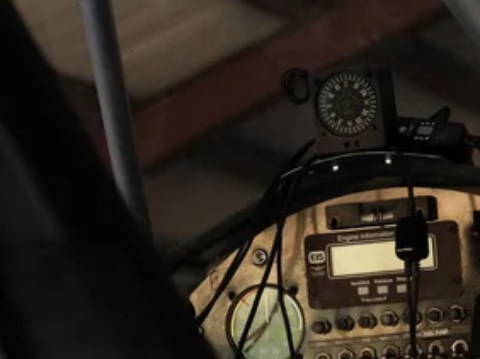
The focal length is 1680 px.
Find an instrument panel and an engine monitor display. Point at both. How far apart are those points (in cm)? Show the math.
Instrument panel: pixel (375, 308), depth ≈ 164.3 cm
Engine monitor display: pixel (378, 267), depth ≈ 164.8 cm
Difference in the image plane ≈ 4.0 cm
Depth difference = 164.8 - 164.3 = 0.5 cm
Distance = √(difference in the image plane² + depth difference²) = √(4.0² + 0.5²) = 4.0 cm
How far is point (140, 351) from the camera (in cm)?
95.8
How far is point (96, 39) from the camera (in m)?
1.592
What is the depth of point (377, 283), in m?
1.645
